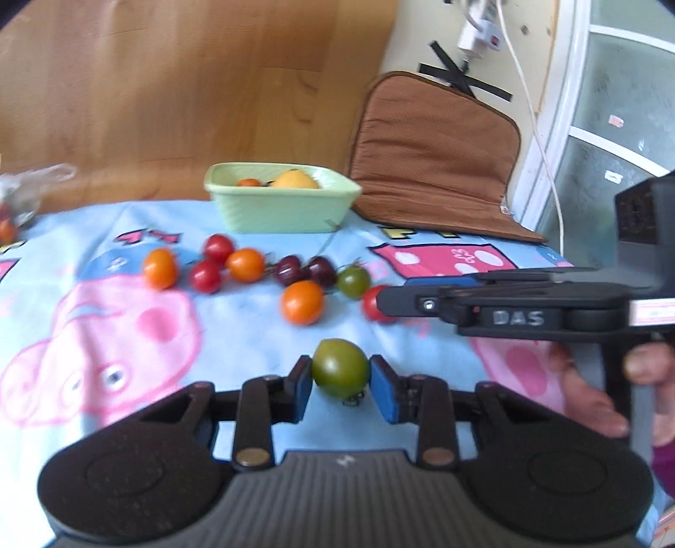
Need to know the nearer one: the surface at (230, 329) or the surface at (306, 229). The surface at (230, 329).
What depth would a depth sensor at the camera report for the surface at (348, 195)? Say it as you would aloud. Thirty-three centimetres.
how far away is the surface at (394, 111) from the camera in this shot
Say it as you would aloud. Forty-four centimetres.
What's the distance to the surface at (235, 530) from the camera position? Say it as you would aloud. Four centimetres.
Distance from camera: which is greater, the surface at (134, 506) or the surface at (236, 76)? The surface at (236, 76).
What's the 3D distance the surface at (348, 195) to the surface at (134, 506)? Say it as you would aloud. Thirty-three centimetres.
